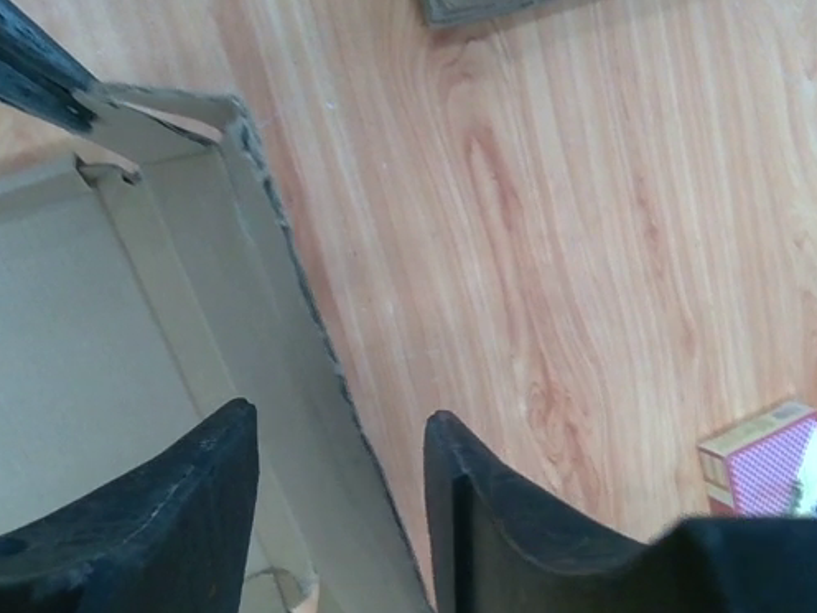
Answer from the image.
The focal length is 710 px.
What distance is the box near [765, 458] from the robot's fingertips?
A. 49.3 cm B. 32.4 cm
B.
